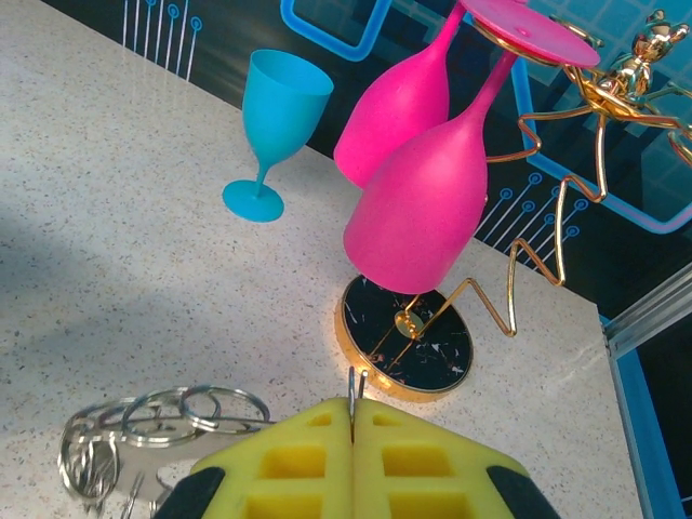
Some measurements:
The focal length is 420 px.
> What distance separates the spot at column 429, row 85 from the spot at column 194, row 103? Report lengths in cm. Roughly is fine.
42
> Measure the straight-line distance from the spot at column 586, row 374 to the spot at column 638, row 382. Report lengths in cm. Roughly is fine.
11
> Next, the distance between the spot at column 586, row 96 and the spot at column 531, row 359. Report lengths in cm. Roughly is fine.
34
> The spot at column 638, row 382 nearer to the lens than the spot at column 429, row 85? Yes or no?
No
> How far does the spot at column 586, row 96 lie from the point of view of this shot? Report lengths in cm. Roughly is fine.
26
